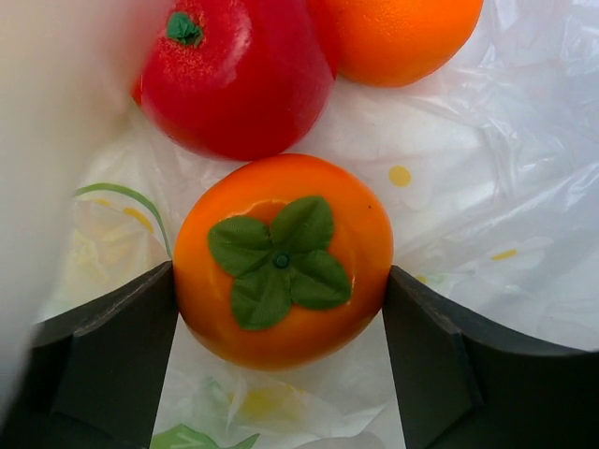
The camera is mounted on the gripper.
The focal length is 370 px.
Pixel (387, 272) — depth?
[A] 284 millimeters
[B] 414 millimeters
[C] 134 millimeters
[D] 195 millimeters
C
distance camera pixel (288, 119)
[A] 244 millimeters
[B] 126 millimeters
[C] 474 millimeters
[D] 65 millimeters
B
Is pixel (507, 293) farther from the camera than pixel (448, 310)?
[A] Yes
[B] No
A
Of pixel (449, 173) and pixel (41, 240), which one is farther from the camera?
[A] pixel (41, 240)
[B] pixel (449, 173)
B
